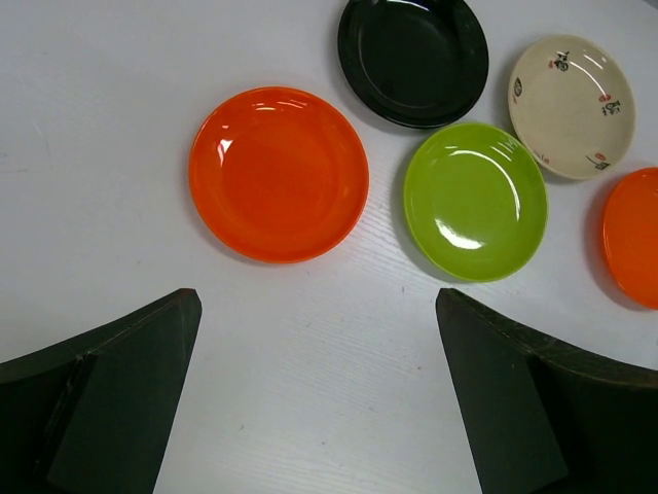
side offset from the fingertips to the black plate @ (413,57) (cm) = 8.5 right
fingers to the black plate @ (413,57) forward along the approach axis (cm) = 30.2
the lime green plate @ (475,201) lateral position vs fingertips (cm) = 14.5 right
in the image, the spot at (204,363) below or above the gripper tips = below
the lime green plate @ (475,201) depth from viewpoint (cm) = 38.7
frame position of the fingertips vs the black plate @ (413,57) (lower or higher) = lower
